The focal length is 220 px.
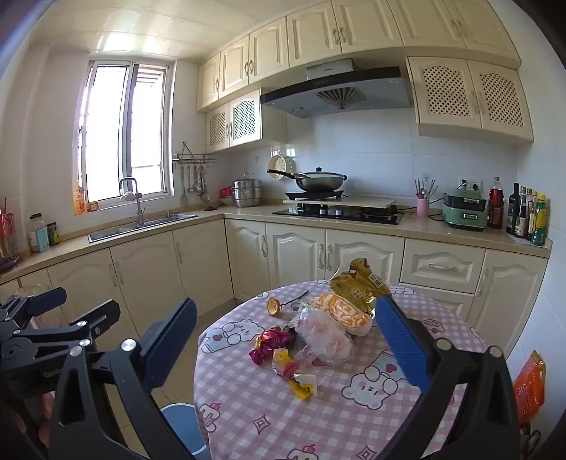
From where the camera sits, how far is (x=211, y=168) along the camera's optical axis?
2001mm

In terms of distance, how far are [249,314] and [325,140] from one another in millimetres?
1463

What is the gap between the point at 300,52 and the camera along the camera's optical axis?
1.02 metres

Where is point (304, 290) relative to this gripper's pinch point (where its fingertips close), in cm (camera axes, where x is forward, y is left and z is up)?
(44.5, -5.1, -10.7)

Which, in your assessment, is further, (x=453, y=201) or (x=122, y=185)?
(x=122, y=185)

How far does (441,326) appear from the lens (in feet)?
1.14

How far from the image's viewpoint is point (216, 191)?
6.844 ft

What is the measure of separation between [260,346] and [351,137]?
1506 mm

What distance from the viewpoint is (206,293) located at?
148.0cm

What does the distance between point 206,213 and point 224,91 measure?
104.4 cm

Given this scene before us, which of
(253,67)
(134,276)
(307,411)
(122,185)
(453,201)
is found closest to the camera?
(307,411)

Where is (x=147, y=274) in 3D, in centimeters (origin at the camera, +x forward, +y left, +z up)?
(109.6, 81.8, -21.9)

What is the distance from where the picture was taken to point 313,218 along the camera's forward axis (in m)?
1.13

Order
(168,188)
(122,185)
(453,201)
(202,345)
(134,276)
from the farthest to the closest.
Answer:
(168,188) > (122,185) > (134,276) > (453,201) > (202,345)

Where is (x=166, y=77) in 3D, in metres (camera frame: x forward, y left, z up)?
(1.454, 1.159, 1.556)

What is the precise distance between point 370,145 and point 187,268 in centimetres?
150.2

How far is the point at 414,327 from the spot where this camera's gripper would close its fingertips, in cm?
7.6

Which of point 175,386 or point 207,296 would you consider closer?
point 175,386

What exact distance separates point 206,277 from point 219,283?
13.3 centimetres

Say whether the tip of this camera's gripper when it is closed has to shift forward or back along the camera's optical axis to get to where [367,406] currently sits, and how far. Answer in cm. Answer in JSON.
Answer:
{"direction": "forward", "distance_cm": 9.0}

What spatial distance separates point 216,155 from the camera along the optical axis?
2014 mm

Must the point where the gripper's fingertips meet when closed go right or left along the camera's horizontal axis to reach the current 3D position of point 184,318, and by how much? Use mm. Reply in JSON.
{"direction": "left", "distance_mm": 51}

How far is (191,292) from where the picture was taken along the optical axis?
138.0 centimetres

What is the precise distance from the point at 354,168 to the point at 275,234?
2.467 feet

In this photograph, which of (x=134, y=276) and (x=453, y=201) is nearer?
(x=453, y=201)

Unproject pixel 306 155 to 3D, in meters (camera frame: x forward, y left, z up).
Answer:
(1.667, -0.175, 0.654)

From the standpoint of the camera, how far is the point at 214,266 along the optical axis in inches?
60.09
